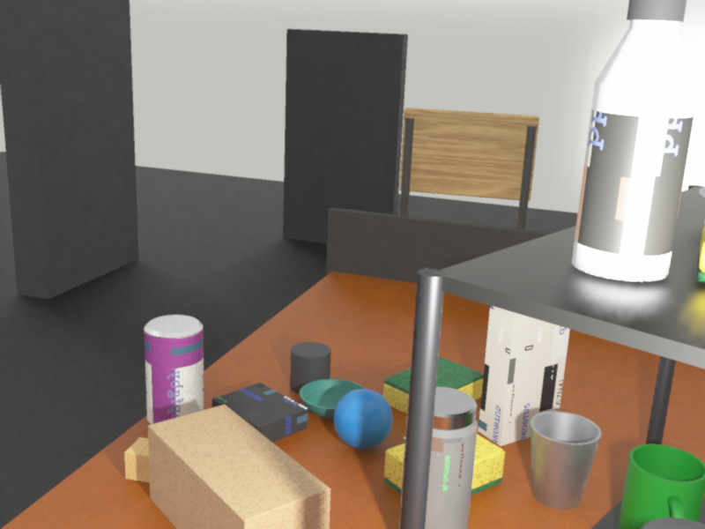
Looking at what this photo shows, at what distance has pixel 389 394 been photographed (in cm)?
99.8

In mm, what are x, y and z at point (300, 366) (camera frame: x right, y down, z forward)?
(-67, 130, 1013)

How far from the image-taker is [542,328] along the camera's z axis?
35.45 inches

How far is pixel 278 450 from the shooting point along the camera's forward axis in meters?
0.729

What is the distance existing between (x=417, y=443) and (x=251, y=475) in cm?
25.7

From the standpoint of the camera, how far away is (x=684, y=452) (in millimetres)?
717

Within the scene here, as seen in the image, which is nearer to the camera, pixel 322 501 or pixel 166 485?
pixel 322 501

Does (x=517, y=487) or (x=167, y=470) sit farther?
(x=517, y=487)

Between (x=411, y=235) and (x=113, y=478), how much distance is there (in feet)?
2.616

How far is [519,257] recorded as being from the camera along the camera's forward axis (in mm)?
492

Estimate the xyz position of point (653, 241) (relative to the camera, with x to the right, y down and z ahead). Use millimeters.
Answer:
(170, -13, 447)

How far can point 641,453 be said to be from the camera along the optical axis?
2.379 feet

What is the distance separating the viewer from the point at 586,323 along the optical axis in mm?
393

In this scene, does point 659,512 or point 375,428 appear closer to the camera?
point 659,512

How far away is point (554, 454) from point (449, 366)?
0.284 metres

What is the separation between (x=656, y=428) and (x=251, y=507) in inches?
17.45

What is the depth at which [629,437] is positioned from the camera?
0.951 meters
